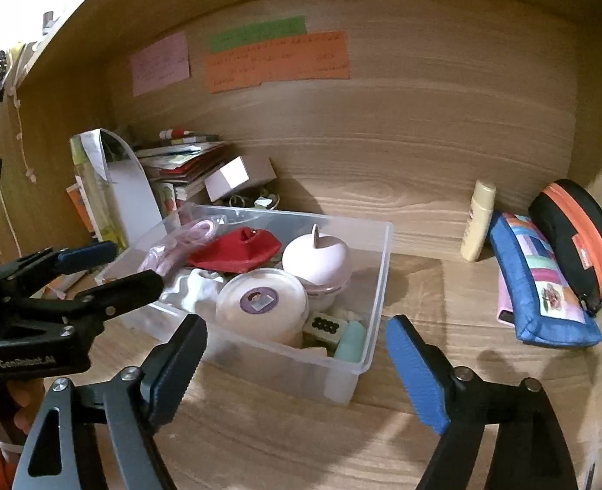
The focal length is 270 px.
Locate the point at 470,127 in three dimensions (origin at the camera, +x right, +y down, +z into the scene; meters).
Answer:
(0.207, -0.143, 0.256)

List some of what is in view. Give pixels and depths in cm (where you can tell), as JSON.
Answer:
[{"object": "blue pencil case", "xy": [538, 282]}, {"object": "black-orange pouch", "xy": [577, 235]}, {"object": "clear plastic bin", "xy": [380, 274]}, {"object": "pink apple-shaped case", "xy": [317, 256], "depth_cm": 22.0}, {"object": "cream bottle", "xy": [479, 220], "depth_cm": 26.3}, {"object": "red pouch", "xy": [239, 246], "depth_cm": 24.6}]

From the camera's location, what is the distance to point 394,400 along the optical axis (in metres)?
0.175

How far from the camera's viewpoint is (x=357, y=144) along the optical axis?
32.3cm

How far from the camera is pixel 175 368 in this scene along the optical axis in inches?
3.02

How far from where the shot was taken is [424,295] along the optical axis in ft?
0.868

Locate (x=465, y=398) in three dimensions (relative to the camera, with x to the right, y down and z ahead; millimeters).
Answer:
(51, 46, 60)

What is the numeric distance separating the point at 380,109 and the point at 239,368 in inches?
12.47

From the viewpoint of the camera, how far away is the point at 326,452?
14.7 centimetres

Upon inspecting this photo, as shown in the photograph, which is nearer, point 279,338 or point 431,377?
point 431,377

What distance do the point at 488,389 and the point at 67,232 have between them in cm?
58.0

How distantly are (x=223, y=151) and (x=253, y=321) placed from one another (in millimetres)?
285

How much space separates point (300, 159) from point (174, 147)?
0.588 ft

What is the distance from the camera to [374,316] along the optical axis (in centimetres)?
16.0

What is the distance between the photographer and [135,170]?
11.51 inches

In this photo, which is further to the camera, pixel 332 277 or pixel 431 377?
pixel 332 277

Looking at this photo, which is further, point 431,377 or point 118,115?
point 118,115

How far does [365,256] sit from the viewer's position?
28.1 centimetres
